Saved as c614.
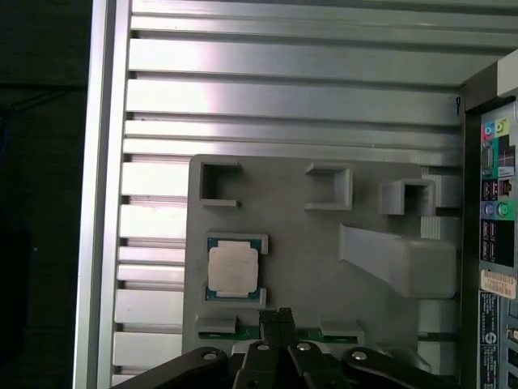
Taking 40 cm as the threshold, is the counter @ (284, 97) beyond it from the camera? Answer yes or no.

No

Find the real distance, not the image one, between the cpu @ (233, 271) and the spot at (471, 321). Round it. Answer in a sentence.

The estimated distance from the spot at (471, 321) to the cpu @ (233, 271) is 22 cm.

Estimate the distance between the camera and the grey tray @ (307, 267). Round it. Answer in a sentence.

Relative to the camera, the grey tray @ (307, 267) sits at a depth of 30 cm.

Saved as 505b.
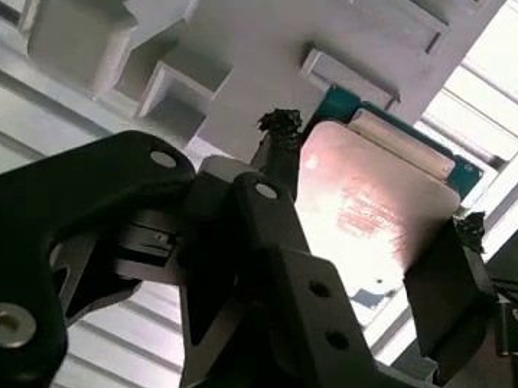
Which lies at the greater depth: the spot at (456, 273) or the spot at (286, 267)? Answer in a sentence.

Of the spot at (456, 273) and the spot at (286, 267), the one farther from the camera is the spot at (456, 273).

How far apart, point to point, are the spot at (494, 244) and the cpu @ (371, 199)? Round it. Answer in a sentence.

As the crow flies, the spot at (494, 244) to the cpu @ (371, 199) is 26 cm.

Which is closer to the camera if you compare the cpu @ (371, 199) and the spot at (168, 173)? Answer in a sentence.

In the comparison between the cpu @ (371, 199) and the spot at (168, 173), the closer to the camera is the spot at (168, 173).

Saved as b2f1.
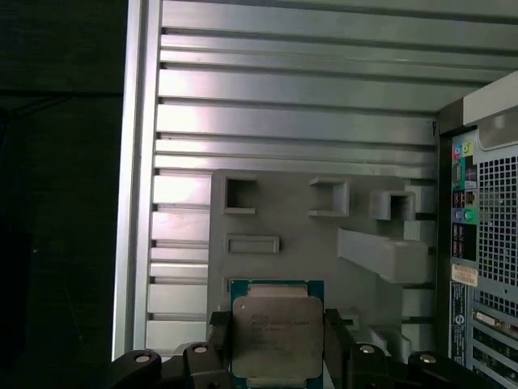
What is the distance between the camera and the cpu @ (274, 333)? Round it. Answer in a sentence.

From the lens, the cpu @ (274, 333) is about 15 cm away.

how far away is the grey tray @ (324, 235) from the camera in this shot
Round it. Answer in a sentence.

Looking through the camera, the grey tray @ (324, 235) is about 36 cm away.

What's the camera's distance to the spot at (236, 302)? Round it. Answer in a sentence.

The camera depth at the spot at (236, 302) is 15 cm.

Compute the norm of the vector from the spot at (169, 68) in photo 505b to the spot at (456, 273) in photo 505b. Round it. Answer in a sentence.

Measured point to point, the spot at (169, 68) in photo 505b and the spot at (456, 273) in photo 505b are 22 cm apart.

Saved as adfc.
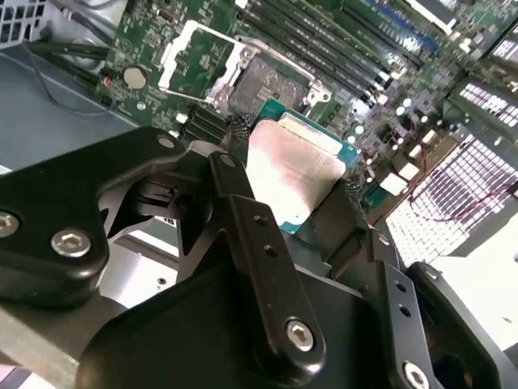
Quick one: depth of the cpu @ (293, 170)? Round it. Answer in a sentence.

The camera sees the cpu @ (293, 170) at a depth of 14 cm.

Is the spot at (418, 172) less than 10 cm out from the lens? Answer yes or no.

No

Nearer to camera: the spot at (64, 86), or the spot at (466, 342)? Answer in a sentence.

Depth-wise, of the spot at (64, 86) and the spot at (466, 342), the nearer is the spot at (466, 342).

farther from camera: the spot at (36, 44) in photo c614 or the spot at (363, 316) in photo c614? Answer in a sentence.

Of the pair the spot at (36, 44) in photo c614 and the spot at (363, 316) in photo c614, the one farther out is the spot at (36, 44) in photo c614.

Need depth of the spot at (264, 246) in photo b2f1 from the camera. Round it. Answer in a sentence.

The estimated depth of the spot at (264, 246) in photo b2f1 from the camera is 34 cm.

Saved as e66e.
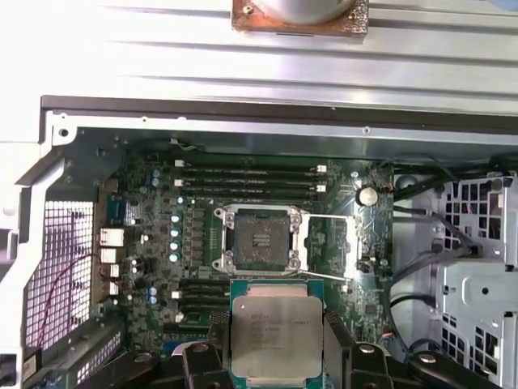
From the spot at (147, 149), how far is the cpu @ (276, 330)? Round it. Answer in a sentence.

A string stretched from the spot at (147, 149) to the cpu @ (276, 330) would measure 25 cm.

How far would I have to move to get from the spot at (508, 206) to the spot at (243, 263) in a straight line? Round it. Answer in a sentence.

The straight-line distance between the spot at (508, 206) and the spot at (243, 263) is 25 cm.

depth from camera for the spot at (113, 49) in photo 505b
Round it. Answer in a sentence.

The camera depth at the spot at (113, 49) in photo 505b is 20 cm.

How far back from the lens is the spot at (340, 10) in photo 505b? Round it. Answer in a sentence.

The spot at (340, 10) in photo 505b is at a depth of 32 cm.

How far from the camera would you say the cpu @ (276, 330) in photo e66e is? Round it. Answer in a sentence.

The cpu @ (276, 330) in photo e66e appears at a camera distance of 15 cm.

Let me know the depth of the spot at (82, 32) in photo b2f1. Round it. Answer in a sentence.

Relative to the camera, the spot at (82, 32) in photo b2f1 sits at a depth of 120 cm.

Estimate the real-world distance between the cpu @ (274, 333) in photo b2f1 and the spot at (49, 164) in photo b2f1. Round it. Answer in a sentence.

The vector from the cpu @ (274, 333) in photo b2f1 to the spot at (49, 164) in photo b2f1 has a length of 131 cm.

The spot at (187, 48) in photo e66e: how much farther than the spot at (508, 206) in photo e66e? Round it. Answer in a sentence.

The camera's distance to the spot at (187, 48) in photo e66e is greater than its distance to the spot at (508, 206) in photo e66e by 10 cm.

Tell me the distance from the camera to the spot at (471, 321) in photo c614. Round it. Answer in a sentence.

The range from the camera to the spot at (471, 321) in photo c614 is 29 cm.

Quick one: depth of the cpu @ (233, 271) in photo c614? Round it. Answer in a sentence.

Along the camera's viewing axis, the cpu @ (233, 271) in photo c614 is 28 cm out.

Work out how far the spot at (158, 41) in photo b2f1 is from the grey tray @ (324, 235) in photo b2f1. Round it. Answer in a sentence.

The spot at (158, 41) in photo b2f1 and the grey tray @ (324, 235) in photo b2f1 are 29 cm apart.

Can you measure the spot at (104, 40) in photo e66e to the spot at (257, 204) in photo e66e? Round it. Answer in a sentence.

Between the spot at (104, 40) in photo e66e and the spot at (257, 204) in photo e66e, the distance is 26 cm.

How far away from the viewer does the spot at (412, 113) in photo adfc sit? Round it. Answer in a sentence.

The z-distance from the camera to the spot at (412, 113) in photo adfc is 33 cm.

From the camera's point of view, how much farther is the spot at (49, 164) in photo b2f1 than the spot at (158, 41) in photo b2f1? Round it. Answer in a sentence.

The front-to-back separation from the spot at (158, 41) in photo b2f1 back to the spot at (49, 164) in photo b2f1 is 82 cm.

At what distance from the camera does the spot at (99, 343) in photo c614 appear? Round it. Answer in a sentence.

The estimated depth of the spot at (99, 343) in photo c614 from the camera is 30 cm.

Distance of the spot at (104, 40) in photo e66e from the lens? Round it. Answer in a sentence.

The spot at (104, 40) in photo e66e has a depth from the camera of 37 cm.

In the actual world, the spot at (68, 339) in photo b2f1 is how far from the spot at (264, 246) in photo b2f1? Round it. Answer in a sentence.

Taking depth into account, the spot at (68, 339) in photo b2f1 and the spot at (264, 246) in photo b2f1 are 118 cm apart.

